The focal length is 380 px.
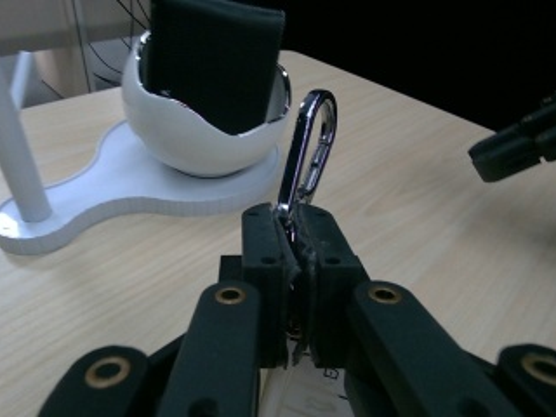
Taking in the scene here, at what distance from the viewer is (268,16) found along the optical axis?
0.269 m

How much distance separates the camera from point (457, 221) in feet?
1.066

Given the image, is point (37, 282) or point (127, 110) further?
point (127, 110)

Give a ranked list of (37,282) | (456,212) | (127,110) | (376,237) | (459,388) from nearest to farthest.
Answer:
(459,388) < (37,282) < (127,110) < (376,237) < (456,212)

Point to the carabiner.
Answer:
[308, 145]

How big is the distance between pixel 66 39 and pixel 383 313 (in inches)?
59.89

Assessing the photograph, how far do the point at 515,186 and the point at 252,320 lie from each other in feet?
1.280

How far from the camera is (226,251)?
26.9 cm

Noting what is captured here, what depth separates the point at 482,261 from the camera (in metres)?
0.294

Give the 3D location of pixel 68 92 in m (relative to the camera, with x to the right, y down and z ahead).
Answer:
(-0.862, -0.477, 1.483)

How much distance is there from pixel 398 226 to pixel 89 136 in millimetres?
299

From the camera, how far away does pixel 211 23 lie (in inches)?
10.36

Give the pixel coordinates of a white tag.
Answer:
(303, 395)

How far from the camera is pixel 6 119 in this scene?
20.0cm

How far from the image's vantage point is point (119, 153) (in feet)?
1.036

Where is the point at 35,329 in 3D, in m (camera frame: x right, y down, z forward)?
(-0.138, 0.069, 0.204)

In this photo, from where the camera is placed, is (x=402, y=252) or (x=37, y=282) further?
(x=402, y=252)

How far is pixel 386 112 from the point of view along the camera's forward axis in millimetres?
469

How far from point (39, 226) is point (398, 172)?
1.013 feet

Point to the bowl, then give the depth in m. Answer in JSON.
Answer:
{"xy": [198, 138], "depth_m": 0.262}
